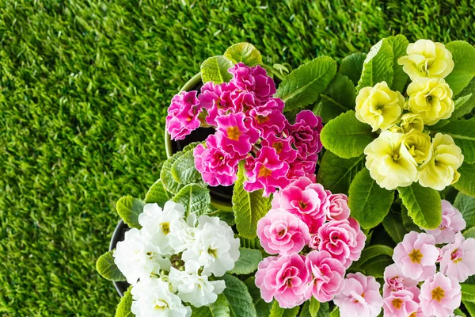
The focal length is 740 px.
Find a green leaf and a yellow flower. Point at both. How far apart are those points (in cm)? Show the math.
Green leaf: at (248, 206), depth ≈ 56.4 cm
Yellow flower: at (390, 161), depth ≈ 48.0 cm
Gap across the image ≈ 9.7 cm
Depth gap = 56.4 - 48.0 = 8.4 cm
Distance = sqrt(gap across the image^2 + depth gap^2) = sqrt(9.7^2 + 8.4^2) = 12.8 cm
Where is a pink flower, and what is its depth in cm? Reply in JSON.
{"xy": [283, 280], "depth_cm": 50.7}
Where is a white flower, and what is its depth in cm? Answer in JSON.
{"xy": [212, 248], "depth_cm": 50.5}
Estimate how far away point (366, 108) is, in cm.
49.4
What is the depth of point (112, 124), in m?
0.830
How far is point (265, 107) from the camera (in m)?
0.517
